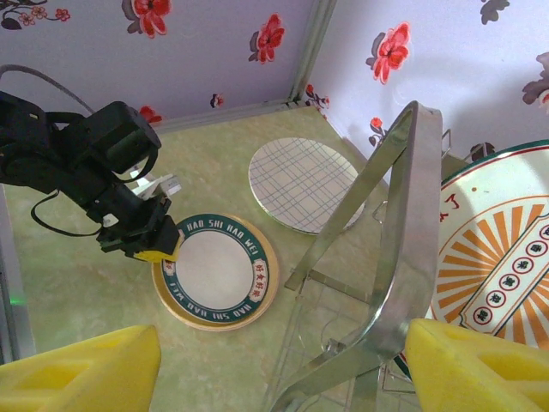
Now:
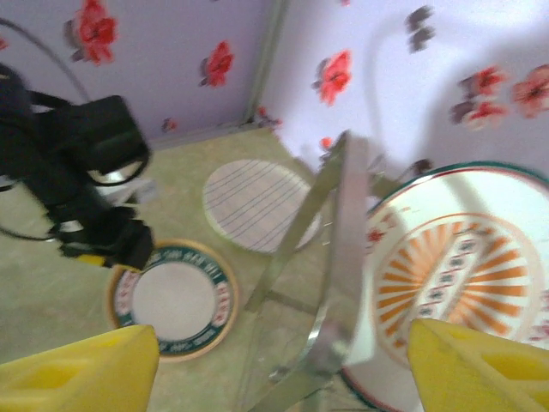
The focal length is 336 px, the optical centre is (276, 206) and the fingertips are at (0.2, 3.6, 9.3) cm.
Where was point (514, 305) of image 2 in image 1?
out of view
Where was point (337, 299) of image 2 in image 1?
[408, 275]
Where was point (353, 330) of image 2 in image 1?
[425, 309]
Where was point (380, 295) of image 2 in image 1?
[440, 279]
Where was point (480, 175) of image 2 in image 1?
out of view
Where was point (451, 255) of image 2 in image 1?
[531, 240]
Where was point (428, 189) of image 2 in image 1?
[503, 168]
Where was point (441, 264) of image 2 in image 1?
[517, 249]
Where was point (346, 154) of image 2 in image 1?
[414, 126]
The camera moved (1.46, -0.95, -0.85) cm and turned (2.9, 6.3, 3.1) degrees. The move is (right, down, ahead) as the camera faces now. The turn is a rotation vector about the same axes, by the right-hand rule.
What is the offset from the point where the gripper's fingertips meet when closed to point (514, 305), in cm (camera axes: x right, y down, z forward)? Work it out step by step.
In image 1: out of view, so can't triangulate
Estimated depth ≈ 17.8 cm
Right of the camera ≈ 12.8 cm
Down from the camera ≈ 5.3 cm
Offset = (right, down, depth) − fingertips = (12.8, 5.3, 17.8) − (0.2, 3.6, 9.3) = (12.6, 1.7, 8.5) cm
Would the fingertips close on that exact spot? no
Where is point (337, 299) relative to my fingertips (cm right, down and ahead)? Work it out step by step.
In image 1: (408, 275)
Lens distortion: small
Without the rotation = (408, 275) rotated by (-2.9, -6.3, -3.1) degrees = (372, 284)
Shift in x = 372 − 337 = 35 px
Pixels from centre = 372 − 276 = 96 px
Depth = (focal length × move right − pixels from centre × move ahead) ÷ shift = (336 × 1.46 − 96 × (-0.85)) ÷ 35 = (490.56 − (-81.6)) ÷ 35 = 572.16 ÷ 35 = 16.3 cm
Right of the camera = (x − centre x) × depth ÷ focal length = (337 − 276) × 16.3 ÷ 336 = 3.0 cm
Down from the camera = (y − centre y) × depth ÷ focal length = (299 − 206) × 16.3 ÷ 336 = 4.5 cm
Offset = (right, down, depth) − fingertips = (3.0, 4.5, 16.3) − (0.2, 3.6, 9.3) = (2.8, 0.9, 7.0) cm
Would the fingertips close on that exact spot? no
